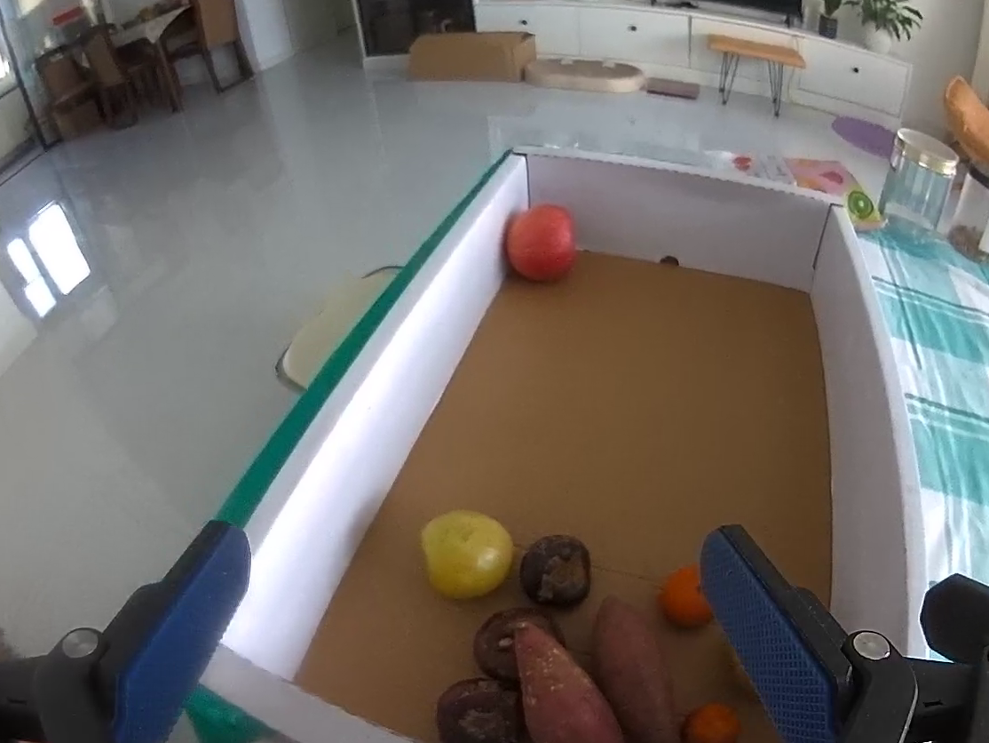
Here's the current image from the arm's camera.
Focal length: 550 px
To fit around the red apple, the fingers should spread 2.3 in.
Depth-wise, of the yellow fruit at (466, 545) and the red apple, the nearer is the yellow fruit.
